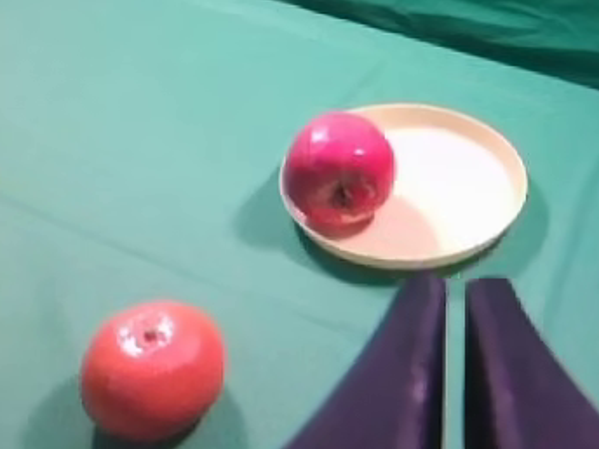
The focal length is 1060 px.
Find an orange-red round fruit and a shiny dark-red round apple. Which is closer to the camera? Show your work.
Orange-red round fruit: pixel (152, 369), depth ≈ 44.5 cm
Shiny dark-red round apple: pixel (342, 169), depth ≈ 56.9 cm
Depths: 44.5 < 56.9
Answer: orange-red round fruit
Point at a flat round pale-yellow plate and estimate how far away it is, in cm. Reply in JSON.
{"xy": [460, 190], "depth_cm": 64.2}
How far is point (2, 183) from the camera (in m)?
0.607
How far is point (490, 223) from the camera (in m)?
0.613
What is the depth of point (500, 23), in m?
0.801
